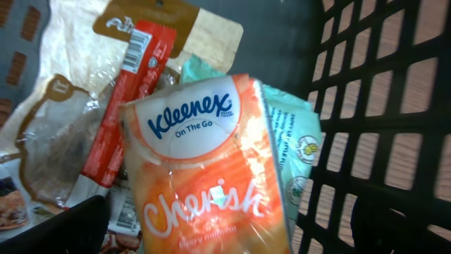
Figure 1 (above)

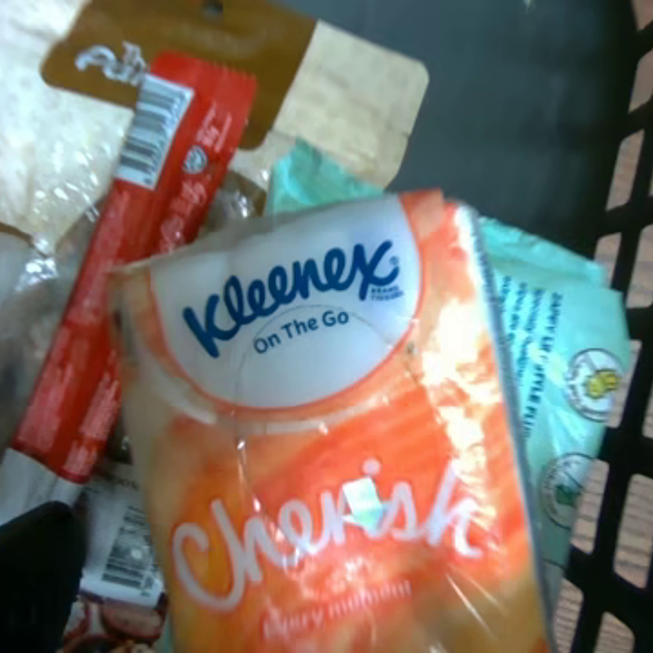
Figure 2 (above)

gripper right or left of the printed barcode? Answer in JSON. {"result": "right"}
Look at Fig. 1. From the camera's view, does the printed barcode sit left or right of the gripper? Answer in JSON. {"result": "left"}
